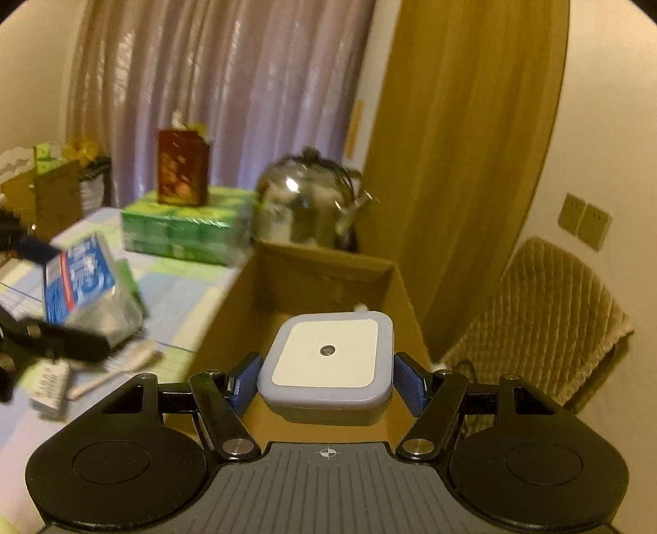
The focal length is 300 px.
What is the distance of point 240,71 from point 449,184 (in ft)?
3.942

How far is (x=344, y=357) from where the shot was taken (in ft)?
0.413

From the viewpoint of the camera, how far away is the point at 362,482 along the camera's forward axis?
48 millimetres

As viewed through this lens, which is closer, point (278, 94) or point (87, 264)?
point (87, 264)

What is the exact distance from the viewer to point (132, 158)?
1367 millimetres

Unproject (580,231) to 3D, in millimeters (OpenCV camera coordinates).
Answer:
(592, -124, 529)

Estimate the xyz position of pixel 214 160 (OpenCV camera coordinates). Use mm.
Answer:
(-591, -644, 1435)

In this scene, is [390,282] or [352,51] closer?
[390,282]

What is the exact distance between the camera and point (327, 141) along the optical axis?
140.2cm

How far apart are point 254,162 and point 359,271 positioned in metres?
1.263

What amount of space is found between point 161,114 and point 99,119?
512mm

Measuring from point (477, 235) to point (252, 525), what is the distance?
885 mm

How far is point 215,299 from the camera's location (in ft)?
1.674

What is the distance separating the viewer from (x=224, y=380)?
101 mm

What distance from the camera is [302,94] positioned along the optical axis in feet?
4.223

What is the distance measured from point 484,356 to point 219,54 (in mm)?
1705

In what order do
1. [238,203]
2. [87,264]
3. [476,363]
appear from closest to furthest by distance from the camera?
[87,264]
[238,203]
[476,363]

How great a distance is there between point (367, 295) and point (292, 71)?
1.310 meters

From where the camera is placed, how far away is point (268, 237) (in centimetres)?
64.7

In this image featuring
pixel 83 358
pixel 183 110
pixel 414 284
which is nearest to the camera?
pixel 83 358

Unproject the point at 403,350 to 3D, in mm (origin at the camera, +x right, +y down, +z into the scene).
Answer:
(89, 78, 348)

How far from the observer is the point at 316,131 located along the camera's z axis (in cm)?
137.6

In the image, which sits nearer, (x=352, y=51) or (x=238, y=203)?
(x=238, y=203)
